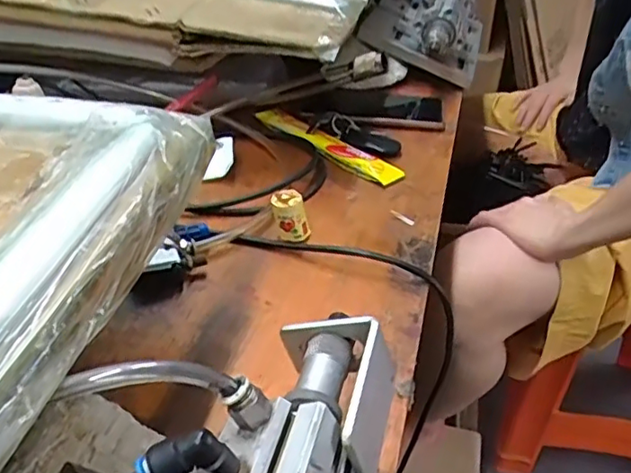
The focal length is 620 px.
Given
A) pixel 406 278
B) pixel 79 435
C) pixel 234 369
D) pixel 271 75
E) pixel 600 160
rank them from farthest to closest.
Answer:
pixel 600 160, pixel 271 75, pixel 406 278, pixel 234 369, pixel 79 435

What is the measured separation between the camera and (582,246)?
24.07 inches

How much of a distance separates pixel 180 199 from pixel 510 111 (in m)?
0.956

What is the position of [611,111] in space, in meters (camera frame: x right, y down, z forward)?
(0.375, -0.158, 0.779)

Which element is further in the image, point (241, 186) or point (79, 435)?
point (241, 186)

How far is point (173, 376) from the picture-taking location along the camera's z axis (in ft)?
0.792

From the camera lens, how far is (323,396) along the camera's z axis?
28.7cm

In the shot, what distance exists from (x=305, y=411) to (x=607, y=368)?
1.284 meters

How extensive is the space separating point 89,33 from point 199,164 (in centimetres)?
36.3

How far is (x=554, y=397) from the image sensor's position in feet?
3.504

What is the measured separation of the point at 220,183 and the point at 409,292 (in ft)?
0.748

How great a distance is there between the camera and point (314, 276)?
1.560ft

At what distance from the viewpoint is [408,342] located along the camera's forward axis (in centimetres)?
41.8

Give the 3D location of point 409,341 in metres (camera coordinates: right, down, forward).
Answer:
(0.064, 0.071, 0.418)

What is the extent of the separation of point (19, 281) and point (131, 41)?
0.459 m

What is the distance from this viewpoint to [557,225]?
0.643 meters

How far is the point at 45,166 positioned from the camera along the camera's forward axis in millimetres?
321

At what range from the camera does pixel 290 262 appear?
492 mm

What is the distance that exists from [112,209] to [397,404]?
205 mm

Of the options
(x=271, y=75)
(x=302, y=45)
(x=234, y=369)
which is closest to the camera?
(x=234, y=369)

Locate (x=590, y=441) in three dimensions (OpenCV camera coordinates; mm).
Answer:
(494, 369, 1106)

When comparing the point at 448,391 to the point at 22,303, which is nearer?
the point at 22,303
